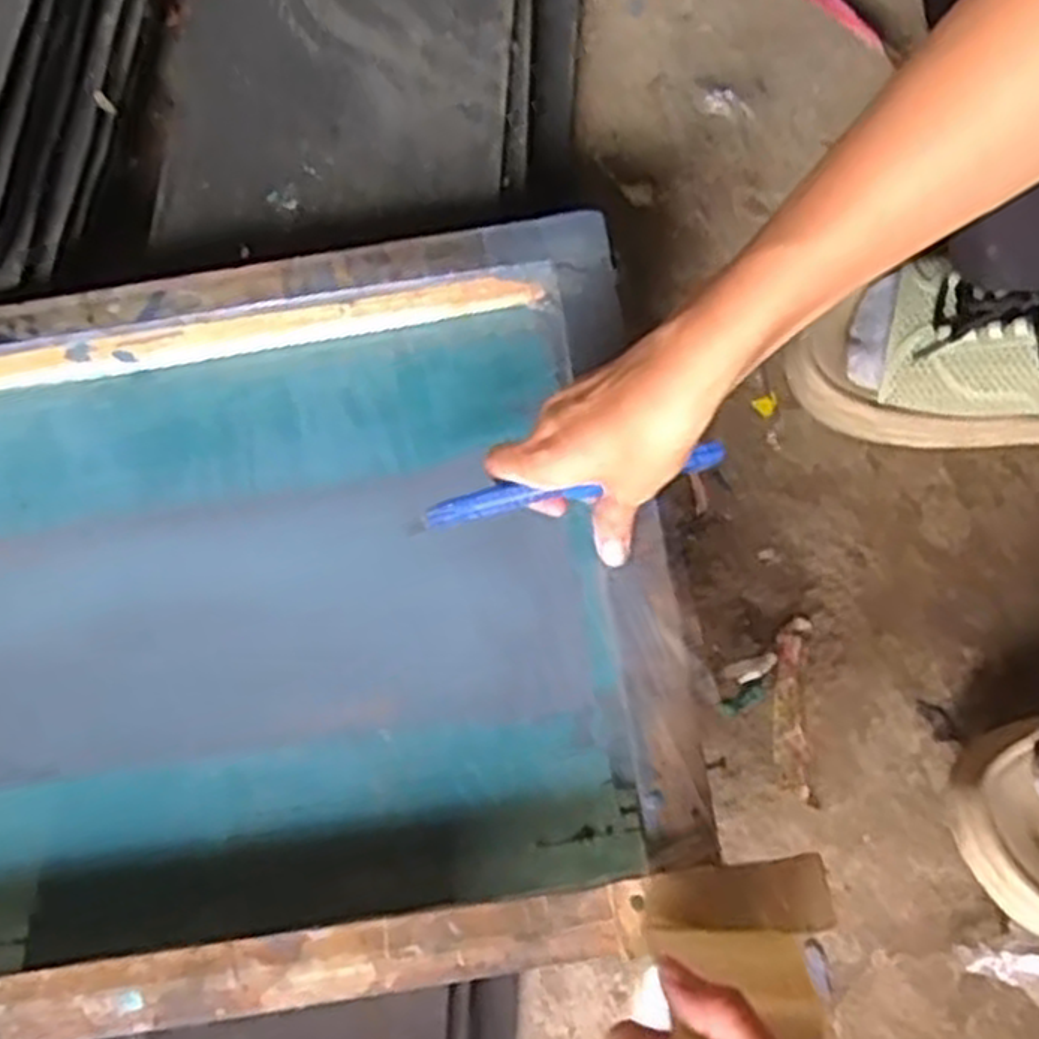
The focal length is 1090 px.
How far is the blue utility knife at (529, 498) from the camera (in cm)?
48.7
